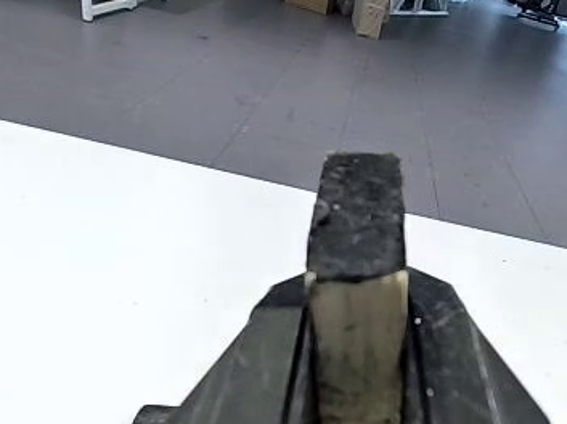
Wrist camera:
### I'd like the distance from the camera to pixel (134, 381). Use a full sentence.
Pixel (134, 381) appears at a camera distance of 0.262 meters.

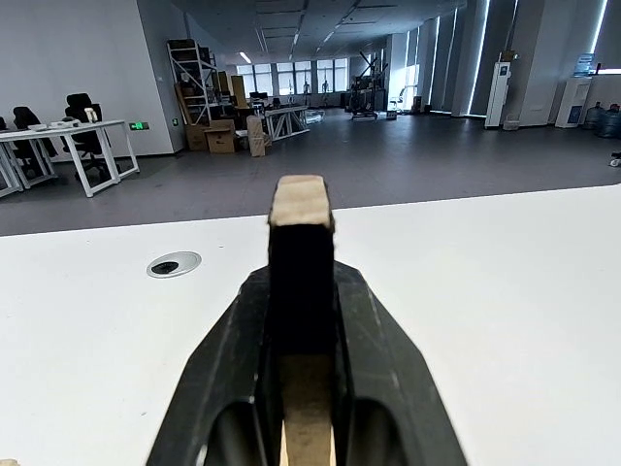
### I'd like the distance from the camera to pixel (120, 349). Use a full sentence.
Pixel (120, 349) appears at a camera distance of 0.227 meters.

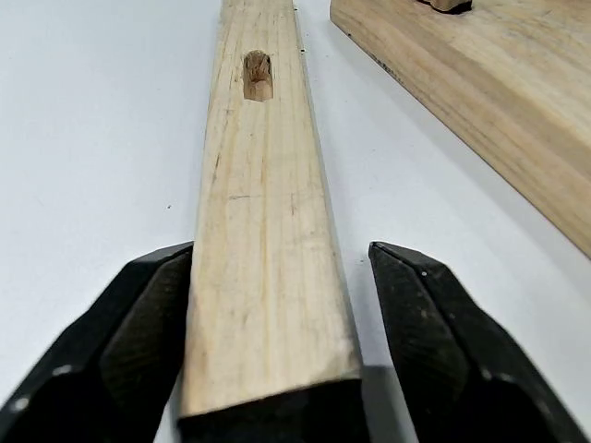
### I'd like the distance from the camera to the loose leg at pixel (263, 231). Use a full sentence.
The loose leg at pixel (263, 231) appears at a camera distance of 0.081 meters.

